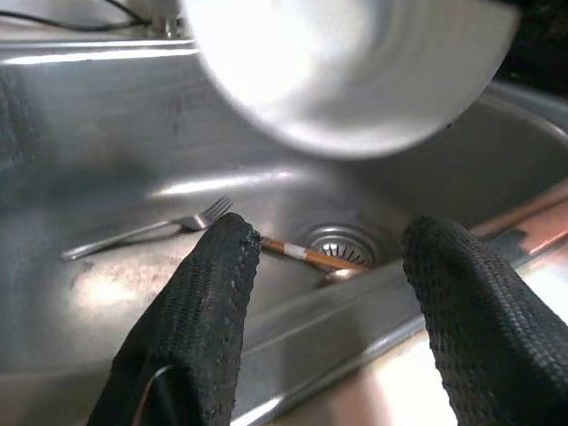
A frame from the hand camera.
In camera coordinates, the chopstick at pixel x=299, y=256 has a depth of 0.45 metres.
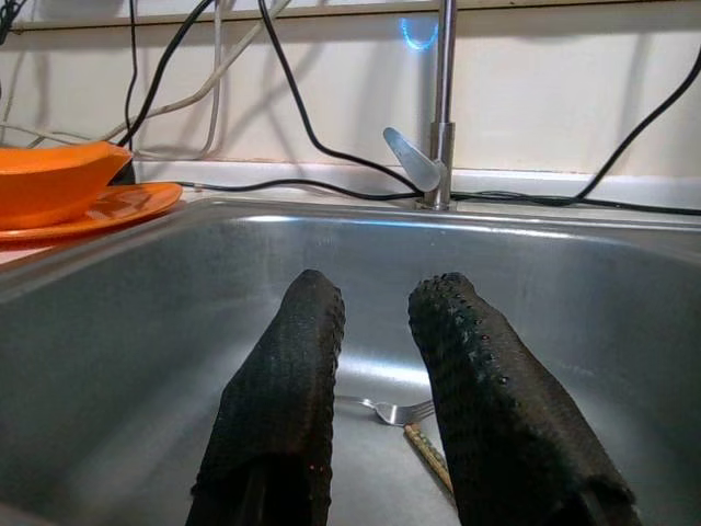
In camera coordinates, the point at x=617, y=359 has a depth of 0.38 metres.
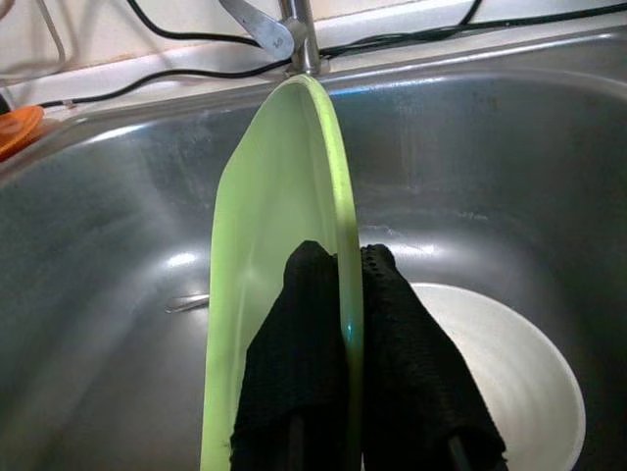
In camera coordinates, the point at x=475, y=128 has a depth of 0.32 metres.
